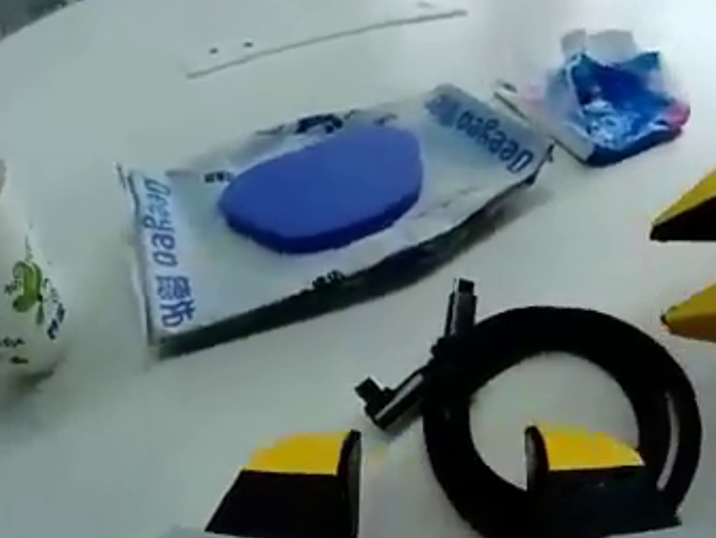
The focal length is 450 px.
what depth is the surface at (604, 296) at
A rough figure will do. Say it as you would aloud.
Nineteen centimetres
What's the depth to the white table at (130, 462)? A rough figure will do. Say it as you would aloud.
Fifteen centimetres
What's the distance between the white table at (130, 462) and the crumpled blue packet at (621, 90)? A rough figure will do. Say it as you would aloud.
Thirty-eight centimetres
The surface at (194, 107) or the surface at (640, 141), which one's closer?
The surface at (640, 141)
